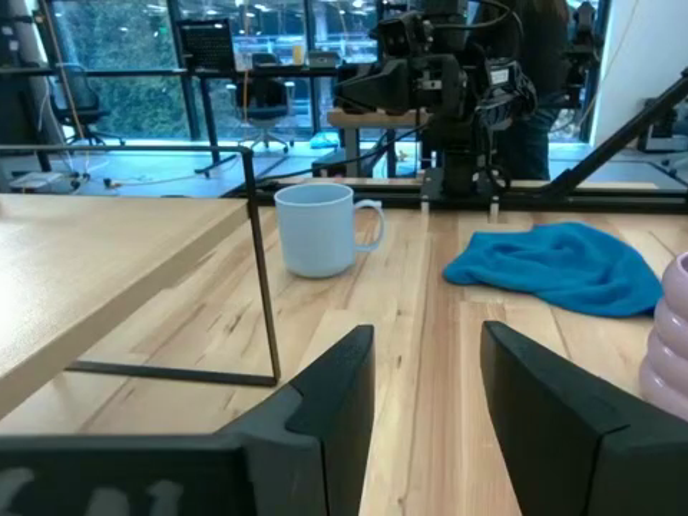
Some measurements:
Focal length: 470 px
Operator: Estimate the distance between the camera and pixel (301, 26). Tell me briefly.
Robot: Roughly 4086 millimetres.
Operator: Please give distance of pixel (680, 238) from pixel (116, 66). Answer in a sentence.
Robot: That's roughly 4694 millimetres.
Operator: I want to know how far pixel (191, 69) is from the camera. Tell me briefly.
Robot: Roughly 3777 millimetres.
Operator: Along the viewing direction, how far away is pixel (116, 66)? Answer in a sentence.
Robot: That's 4243 millimetres.
